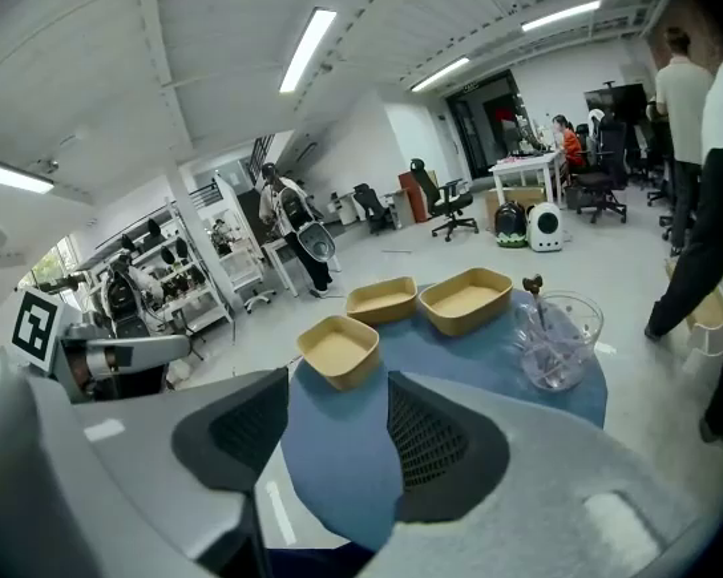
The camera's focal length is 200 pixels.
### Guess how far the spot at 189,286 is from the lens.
2123 millimeters

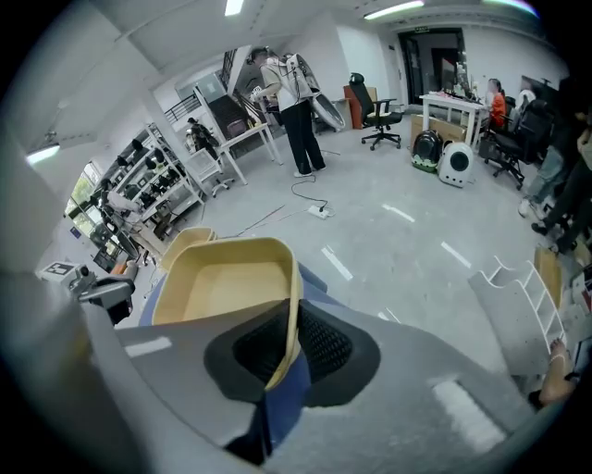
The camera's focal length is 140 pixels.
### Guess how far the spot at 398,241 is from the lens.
822 millimeters

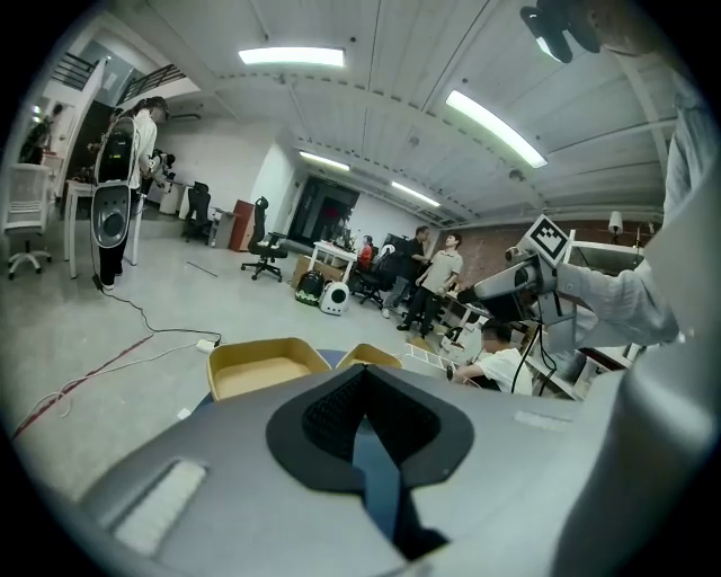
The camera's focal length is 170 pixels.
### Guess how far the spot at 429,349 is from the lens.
1907 millimeters

